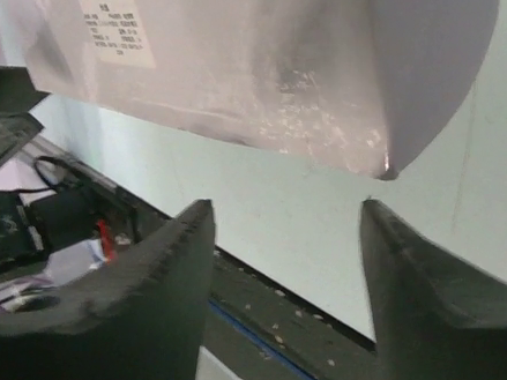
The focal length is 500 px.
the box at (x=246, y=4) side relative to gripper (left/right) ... Left.
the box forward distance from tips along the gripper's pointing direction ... 4.7 centimeters.
